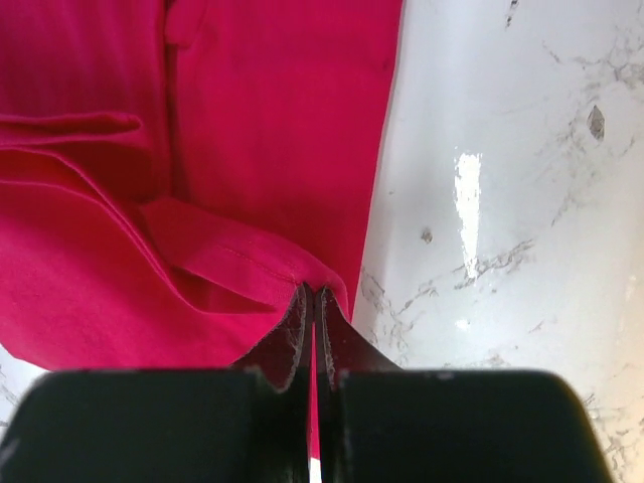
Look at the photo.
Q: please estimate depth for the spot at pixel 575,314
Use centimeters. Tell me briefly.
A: Looking through the camera, the spot at pixel 575,314 is about 18.3 cm away.
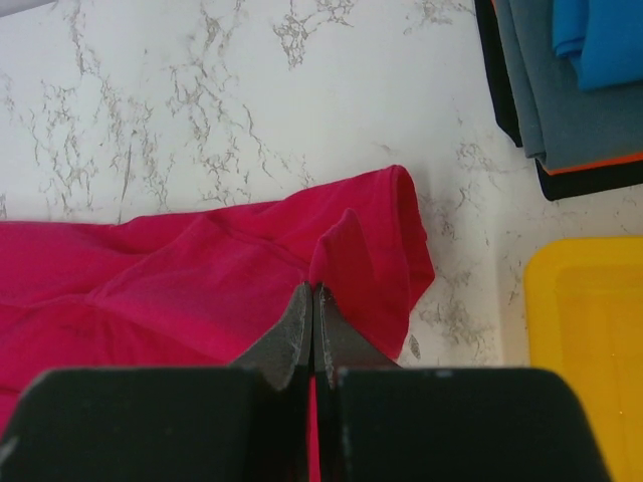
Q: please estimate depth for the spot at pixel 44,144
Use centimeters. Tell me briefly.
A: Looking through the camera, the spot at pixel 44,144 is about 37.6 cm away.
